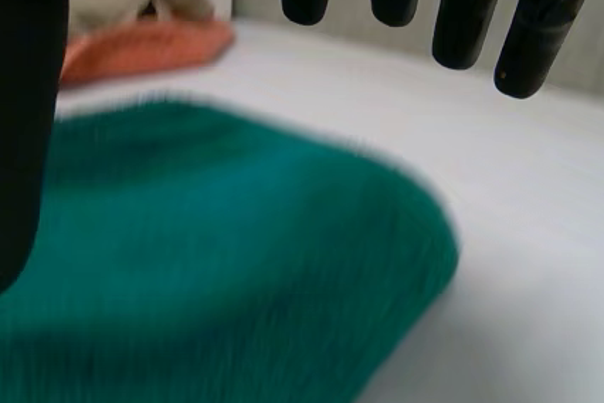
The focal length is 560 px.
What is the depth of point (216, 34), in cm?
58.8
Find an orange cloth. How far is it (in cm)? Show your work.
Location: (139, 48)
Edge pixels: (141, 20), (150, 73)
Size in pixels = √((150 − 141)² + (73 − 20)²) = 54 px
Physical size ≈ 4.8 cm
Depth = focal length × physical size ÷ size in pixels = 560 × 4.8 ÷ 54 = 49.8 cm
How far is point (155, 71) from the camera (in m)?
0.513
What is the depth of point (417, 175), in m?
0.340
